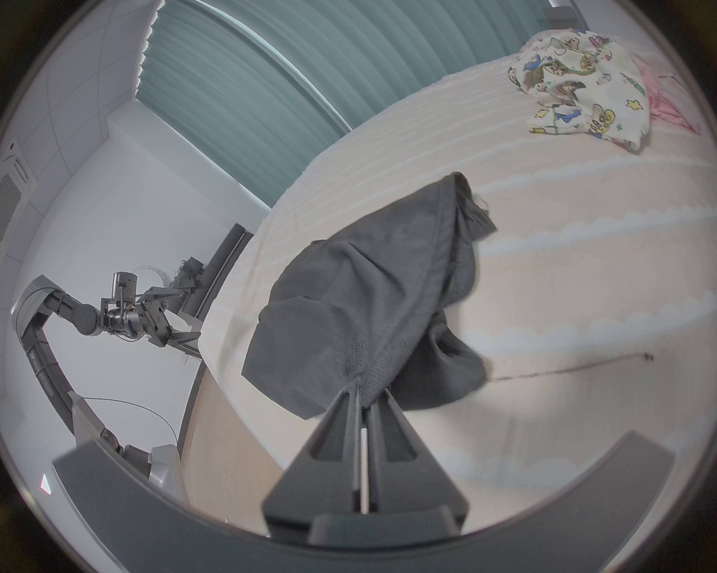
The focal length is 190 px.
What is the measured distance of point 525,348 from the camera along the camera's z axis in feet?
0.294

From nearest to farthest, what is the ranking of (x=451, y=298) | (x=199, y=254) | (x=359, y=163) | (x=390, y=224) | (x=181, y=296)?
(x=451, y=298) < (x=390, y=224) < (x=359, y=163) < (x=181, y=296) < (x=199, y=254)

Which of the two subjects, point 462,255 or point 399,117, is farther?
point 399,117

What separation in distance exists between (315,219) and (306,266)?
9.22 inches

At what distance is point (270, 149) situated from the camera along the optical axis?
158.2 centimetres

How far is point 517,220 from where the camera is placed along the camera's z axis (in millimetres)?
129

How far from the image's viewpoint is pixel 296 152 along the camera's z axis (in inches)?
62.86

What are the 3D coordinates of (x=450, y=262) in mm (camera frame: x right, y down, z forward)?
(67, -18, 131)

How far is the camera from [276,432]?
0.569 ft

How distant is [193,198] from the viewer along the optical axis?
66.38 inches

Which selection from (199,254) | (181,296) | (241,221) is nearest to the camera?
(181,296)

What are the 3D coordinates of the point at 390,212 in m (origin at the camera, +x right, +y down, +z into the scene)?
(0.033, -0.078, 0.191)

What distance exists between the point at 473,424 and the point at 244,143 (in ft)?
8.101

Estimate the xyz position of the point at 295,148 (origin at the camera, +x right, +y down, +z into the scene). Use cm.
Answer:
(-59.9, -132.6, 154.9)

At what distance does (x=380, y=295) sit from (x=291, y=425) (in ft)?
0.531

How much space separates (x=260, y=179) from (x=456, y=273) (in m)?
2.530

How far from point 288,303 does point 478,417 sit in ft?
0.702

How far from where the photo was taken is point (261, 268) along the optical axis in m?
0.511

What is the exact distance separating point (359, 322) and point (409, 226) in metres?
0.095

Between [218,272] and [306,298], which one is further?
[218,272]

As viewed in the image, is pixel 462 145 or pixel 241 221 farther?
pixel 241 221

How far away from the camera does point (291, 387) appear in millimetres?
158

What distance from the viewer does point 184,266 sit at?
1600 mm
